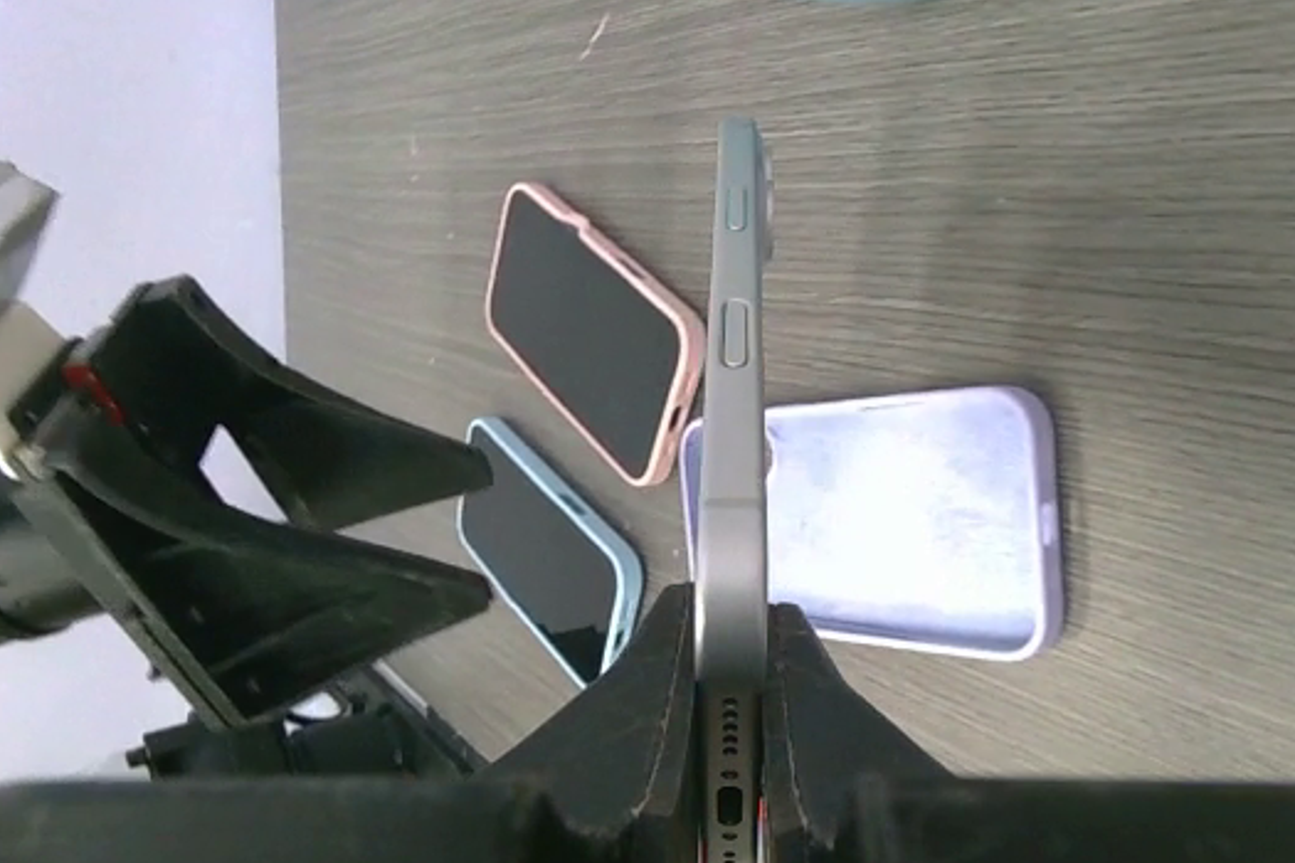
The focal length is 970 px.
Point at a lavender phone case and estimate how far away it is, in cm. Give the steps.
Position in the image: (913, 504)
Endpoints: (909, 395), (918, 648)
Span in the image = sqrt((918 - 909)^2 + (648 - 395)^2) = 253 px
Physical span: about 7.7 cm
Depth = focal length * physical span / span in the image = 970 * 7.7 / 253 = 29.5 cm
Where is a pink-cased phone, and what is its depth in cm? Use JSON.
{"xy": [657, 462], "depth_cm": 37.5}
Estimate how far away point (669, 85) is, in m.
0.362
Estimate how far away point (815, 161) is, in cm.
31.1
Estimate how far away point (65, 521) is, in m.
0.237
